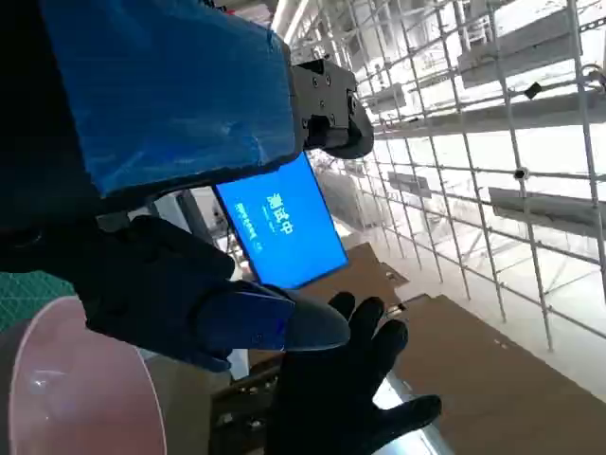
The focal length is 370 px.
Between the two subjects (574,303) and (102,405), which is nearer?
(102,405)

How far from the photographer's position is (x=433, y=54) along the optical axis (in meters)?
3.647

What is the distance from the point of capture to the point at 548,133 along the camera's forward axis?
107.54 inches

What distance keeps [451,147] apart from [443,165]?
22.5 cm

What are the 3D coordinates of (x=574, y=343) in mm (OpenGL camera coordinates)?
(2178, -908, -2937)

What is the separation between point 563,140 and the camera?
103.60 inches

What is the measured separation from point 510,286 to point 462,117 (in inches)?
67.60

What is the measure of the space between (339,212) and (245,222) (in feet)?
14.682

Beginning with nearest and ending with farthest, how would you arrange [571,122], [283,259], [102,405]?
1. [102,405]
2. [283,259]
3. [571,122]

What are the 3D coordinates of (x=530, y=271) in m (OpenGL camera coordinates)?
(2.116, -0.385, -3.404)

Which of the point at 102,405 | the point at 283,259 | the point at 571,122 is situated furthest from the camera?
the point at 571,122

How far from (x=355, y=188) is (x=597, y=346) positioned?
3632mm

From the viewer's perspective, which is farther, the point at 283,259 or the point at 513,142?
the point at 513,142

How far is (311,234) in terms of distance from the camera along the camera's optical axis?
56.40 inches

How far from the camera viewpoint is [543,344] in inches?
121.67

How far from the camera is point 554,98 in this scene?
98.03 inches

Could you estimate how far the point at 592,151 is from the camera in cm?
239.9

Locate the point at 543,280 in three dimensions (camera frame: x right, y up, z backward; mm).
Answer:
(2178, -451, -3310)

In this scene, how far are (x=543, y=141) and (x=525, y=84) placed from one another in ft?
1.479

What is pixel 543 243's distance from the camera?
3204mm

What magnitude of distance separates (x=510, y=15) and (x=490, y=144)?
1.073m

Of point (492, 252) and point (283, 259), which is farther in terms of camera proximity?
point (492, 252)

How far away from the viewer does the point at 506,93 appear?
9.357ft
